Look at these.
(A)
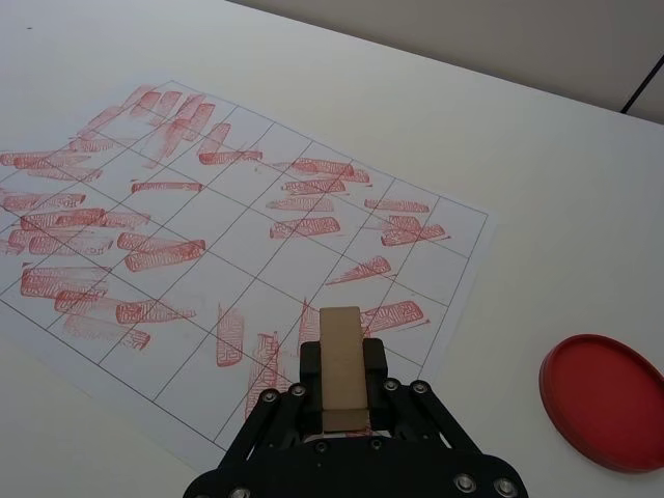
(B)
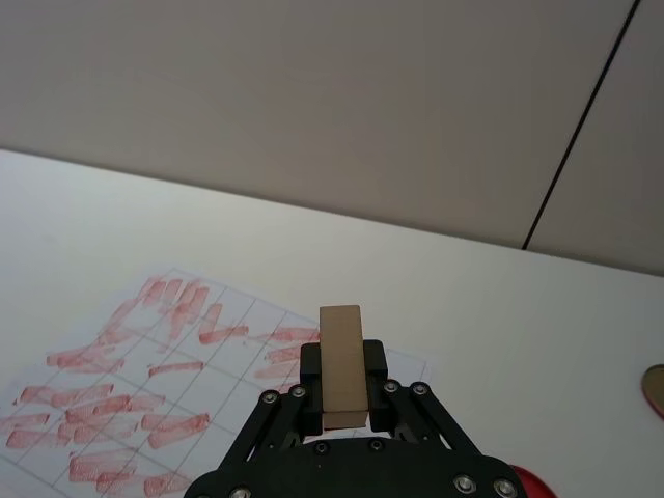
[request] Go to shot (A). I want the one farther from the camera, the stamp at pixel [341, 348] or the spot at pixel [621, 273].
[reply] The spot at pixel [621, 273].
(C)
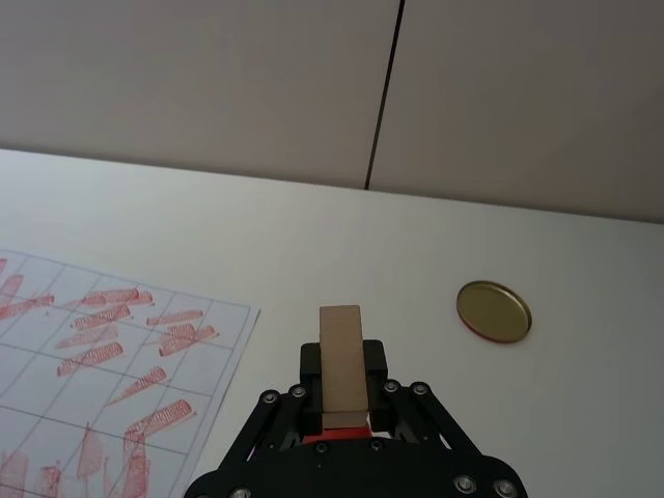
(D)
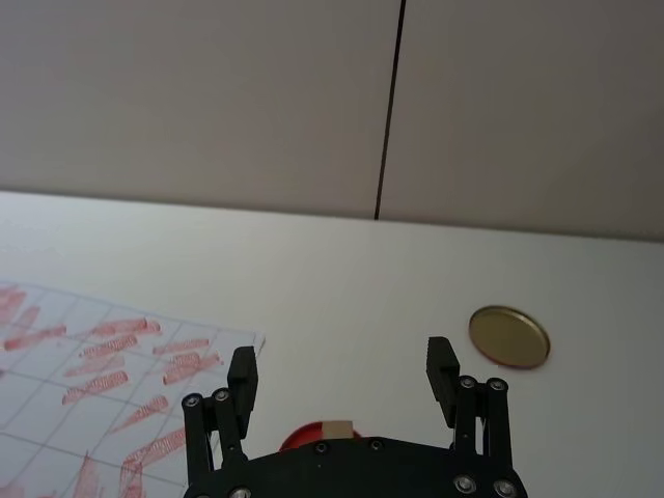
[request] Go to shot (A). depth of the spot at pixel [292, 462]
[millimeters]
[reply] 112 mm.
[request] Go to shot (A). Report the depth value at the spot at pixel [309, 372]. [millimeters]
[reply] 157 mm.
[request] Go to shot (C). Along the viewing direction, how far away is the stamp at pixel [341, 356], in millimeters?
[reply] 159 mm.
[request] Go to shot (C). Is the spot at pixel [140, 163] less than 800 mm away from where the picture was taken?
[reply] Yep.
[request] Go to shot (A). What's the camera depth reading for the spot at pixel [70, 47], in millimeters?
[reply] 336 mm.
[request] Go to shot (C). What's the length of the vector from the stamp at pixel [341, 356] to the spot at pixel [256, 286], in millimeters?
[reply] 209 mm.
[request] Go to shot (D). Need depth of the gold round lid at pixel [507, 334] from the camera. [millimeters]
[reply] 352 mm.
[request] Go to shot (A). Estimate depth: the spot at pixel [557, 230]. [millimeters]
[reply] 271 mm.
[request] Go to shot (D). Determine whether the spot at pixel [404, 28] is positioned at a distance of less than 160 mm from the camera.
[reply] Nope.
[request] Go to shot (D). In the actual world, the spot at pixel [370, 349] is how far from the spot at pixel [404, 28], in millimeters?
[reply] 278 mm.
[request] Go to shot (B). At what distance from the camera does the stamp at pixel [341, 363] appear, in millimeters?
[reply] 155 mm.
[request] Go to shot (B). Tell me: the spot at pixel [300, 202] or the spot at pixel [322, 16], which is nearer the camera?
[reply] The spot at pixel [322, 16].
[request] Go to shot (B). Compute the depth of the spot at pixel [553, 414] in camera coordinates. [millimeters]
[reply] 319 mm.
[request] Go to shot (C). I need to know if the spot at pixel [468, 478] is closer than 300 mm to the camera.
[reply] Yep.
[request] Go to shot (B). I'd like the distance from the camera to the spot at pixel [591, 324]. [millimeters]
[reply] 390 mm.
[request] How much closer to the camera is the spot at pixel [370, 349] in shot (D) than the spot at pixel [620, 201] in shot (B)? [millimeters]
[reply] 73 mm.
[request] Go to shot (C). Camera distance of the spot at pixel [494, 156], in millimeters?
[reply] 443 mm.
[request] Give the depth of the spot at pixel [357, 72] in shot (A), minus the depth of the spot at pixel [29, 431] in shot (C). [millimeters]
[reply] 99 mm.
